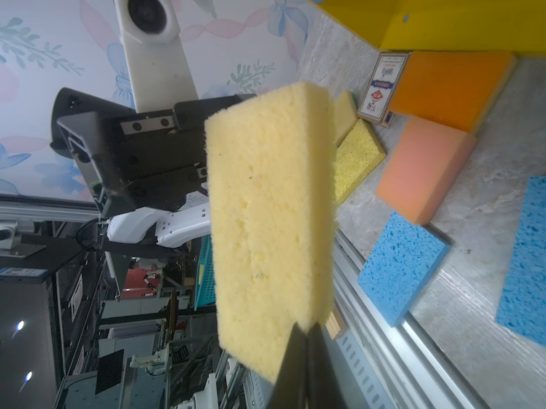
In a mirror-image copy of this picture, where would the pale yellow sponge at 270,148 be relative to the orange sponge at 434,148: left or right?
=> right
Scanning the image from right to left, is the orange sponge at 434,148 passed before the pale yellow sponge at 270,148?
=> yes
